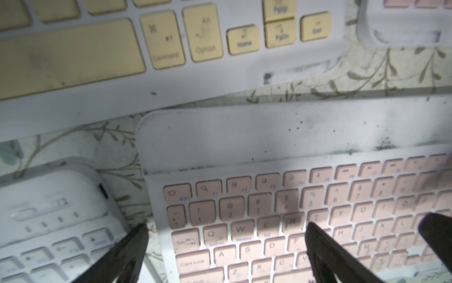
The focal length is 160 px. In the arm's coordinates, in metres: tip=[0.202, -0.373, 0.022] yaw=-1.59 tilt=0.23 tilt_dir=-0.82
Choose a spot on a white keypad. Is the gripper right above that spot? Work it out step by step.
White keypad: pixel (48, 220)
Going straight down, the gripper lands at: (224, 225)
Offset right in the image ≈ -0.094 m
Offset up in the image ≈ 0.014 m
Image right, in the arm's axes = (cos(yaw), sin(yaw)) = (cos(-1.59), sin(-1.59)) = (-0.019, -1.000)
Image up, in the arm's axes = (-sin(yaw), cos(yaw)) = (1.000, -0.019)
Move = offset right × image right + offset up × image up = -0.094 × (-0.019, -1.000) + 0.014 × (1.000, -0.019) = (0.016, 0.094) m
New position = tip + move = (0.202, -0.373) + (0.016, 0.094) = (0.218, -0.279) m
Length of the move = √(0.016² + 0.094²) = 0.095 m
Lined up (within 0.02 m)? 0.095 ≥ 0.02, so no
